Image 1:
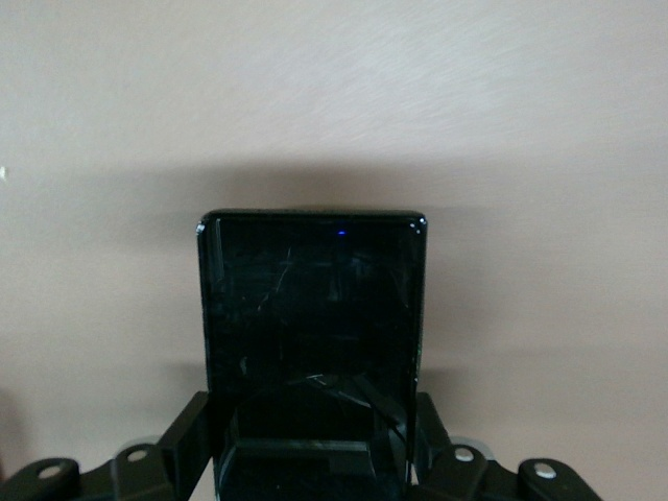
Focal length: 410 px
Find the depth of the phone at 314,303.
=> 121 mm
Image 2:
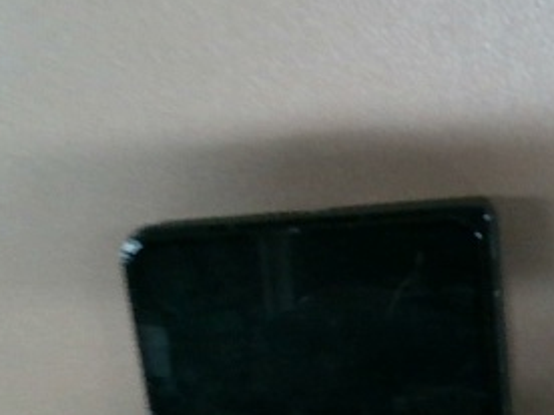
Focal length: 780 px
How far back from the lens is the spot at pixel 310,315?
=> 130 mm
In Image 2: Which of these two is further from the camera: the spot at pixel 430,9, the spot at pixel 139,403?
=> the spot at pixel 139,403
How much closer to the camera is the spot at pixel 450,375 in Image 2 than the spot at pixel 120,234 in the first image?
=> 32 mm
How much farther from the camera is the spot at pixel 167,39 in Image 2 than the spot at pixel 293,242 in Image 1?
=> 37 mm
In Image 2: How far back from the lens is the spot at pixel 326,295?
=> 129 mm
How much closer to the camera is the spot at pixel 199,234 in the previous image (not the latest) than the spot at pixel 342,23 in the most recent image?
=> 24 mm
